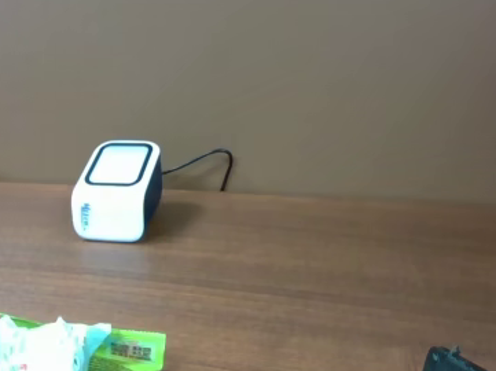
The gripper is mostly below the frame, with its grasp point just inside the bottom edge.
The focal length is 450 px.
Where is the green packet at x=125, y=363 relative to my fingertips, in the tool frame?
left 5.9 centimeters / down 16.6 centimeters / forward 17.1 centimeters

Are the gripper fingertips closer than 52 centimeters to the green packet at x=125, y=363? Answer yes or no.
yes

